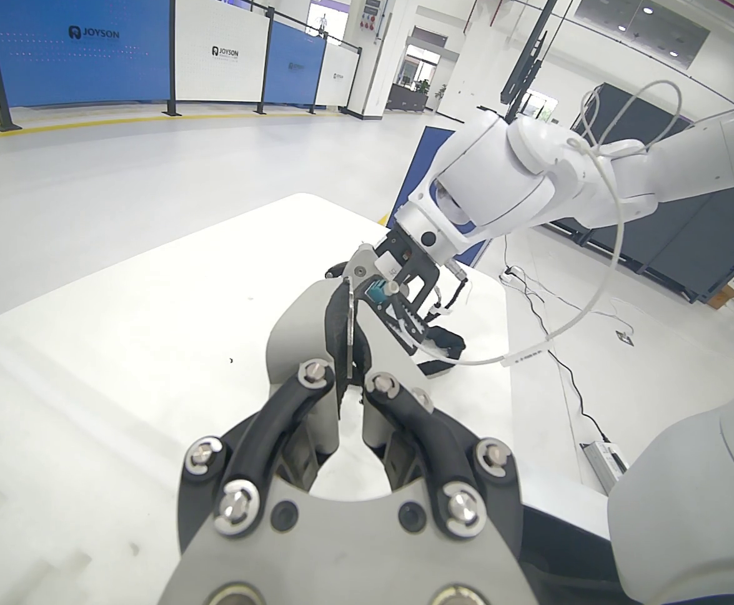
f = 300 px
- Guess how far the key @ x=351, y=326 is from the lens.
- The key @ x=351, y=326 sits about 4.6 in away.
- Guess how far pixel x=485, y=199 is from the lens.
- Pixel x=485, y=199 sits about 10.7 in away.
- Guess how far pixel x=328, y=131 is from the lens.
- Pixel x=328, y=131 sits about 166.1 in away.
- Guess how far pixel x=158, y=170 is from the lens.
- Pixel x=158, y=170 sits about 75.0 in away.
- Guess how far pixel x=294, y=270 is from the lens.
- Pixel x=294, y=270 sits about 20.7 in away.
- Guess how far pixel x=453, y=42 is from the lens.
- Pixel x=453, y=42 sits about 220.3 in away.
